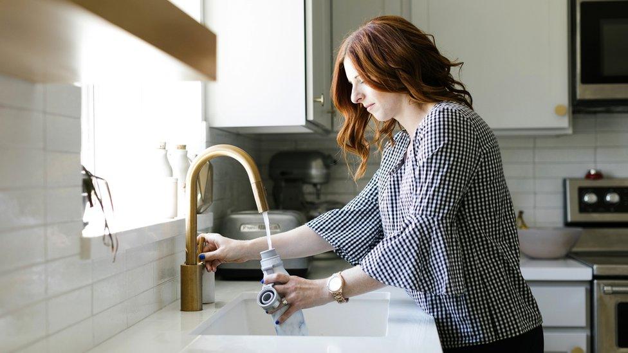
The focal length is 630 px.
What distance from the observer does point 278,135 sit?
9.58 feet

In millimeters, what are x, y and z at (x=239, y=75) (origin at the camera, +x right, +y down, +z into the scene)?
(-244, -329, 2041)

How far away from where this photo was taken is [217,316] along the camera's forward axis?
1.44 metres

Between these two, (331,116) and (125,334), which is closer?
(125,334)

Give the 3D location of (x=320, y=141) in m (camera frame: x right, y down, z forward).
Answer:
(0.03, -0.17, 2.96)

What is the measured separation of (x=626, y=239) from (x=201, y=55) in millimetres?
2548

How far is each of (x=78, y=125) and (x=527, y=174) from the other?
2.30 meters

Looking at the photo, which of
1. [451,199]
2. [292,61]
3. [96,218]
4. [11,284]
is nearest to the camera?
[11,284]

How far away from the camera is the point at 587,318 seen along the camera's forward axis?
236 cm

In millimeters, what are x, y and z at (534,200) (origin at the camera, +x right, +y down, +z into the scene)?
(1023, 110, 2910)

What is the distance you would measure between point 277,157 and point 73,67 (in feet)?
6.54

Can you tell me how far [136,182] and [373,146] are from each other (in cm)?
143

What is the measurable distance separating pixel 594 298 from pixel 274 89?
1421mm

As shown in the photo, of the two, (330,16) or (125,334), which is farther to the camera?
(330,16)

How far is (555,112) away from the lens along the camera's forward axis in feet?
8.42

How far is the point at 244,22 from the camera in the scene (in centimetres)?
203

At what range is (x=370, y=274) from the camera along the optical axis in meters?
1.19

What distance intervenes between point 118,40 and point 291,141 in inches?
91.7

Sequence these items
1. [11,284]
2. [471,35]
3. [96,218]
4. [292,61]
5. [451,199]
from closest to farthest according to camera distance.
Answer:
[11,284] → [451,199] → [96,218] → [292,61] → [471,35]

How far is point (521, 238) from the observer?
2592 mm

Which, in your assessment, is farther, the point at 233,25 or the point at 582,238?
the point at 582,238

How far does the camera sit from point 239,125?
203 cm

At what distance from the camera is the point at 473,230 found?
1242 millimetres
